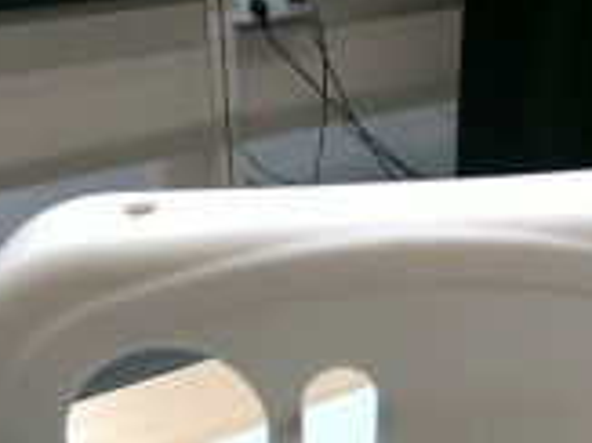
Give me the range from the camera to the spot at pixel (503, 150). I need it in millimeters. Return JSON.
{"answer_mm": 1486}
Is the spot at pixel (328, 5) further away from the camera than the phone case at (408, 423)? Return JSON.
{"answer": true}
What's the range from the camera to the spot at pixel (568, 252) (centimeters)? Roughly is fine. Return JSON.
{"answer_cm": 7}
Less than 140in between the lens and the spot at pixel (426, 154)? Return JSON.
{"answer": true}
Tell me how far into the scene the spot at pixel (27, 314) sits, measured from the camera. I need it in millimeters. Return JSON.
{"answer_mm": 69}
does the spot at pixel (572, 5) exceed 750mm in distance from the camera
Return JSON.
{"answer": true}
